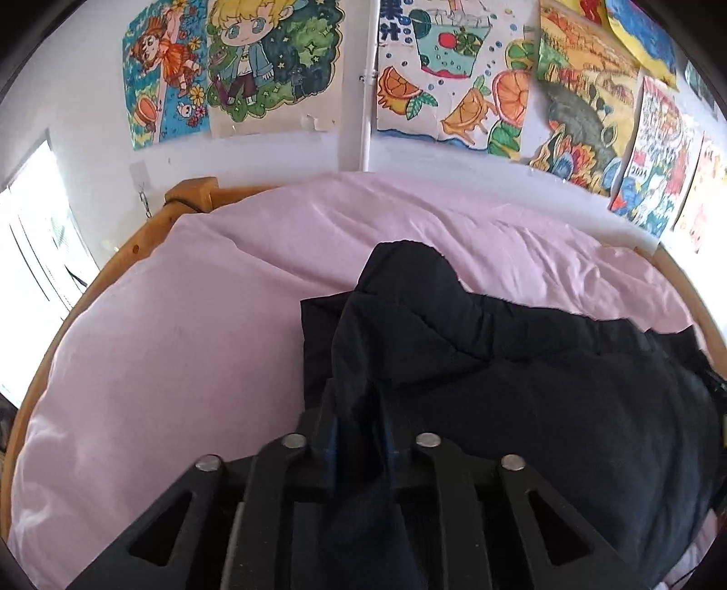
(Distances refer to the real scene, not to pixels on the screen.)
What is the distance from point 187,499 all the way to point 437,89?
526 millimetres

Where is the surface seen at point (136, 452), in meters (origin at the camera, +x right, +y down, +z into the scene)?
(-0.134, 0.084, 0.114)

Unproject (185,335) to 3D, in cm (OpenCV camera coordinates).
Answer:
(-12.7, 1.6, 17.9)

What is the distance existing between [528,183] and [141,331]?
609 mm

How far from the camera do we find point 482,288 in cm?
28.3

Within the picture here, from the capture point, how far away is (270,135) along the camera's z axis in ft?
1.401

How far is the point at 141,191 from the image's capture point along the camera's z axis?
0.526 metres

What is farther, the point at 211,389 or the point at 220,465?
the point at 211,389

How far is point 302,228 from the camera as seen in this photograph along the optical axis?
280 mm

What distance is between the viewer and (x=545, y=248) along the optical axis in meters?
0.345

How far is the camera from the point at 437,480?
2.40 inches

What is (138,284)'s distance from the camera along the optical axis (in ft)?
0.654

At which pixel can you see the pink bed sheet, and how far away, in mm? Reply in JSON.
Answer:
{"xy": [182, 341], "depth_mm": 174}

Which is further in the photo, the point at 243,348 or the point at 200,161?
the point at 200,161

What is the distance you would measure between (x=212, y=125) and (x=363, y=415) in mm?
590

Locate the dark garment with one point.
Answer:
[523,400]

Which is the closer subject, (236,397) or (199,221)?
(236,397)

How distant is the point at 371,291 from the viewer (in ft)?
0.484

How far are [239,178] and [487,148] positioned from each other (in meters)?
0.480
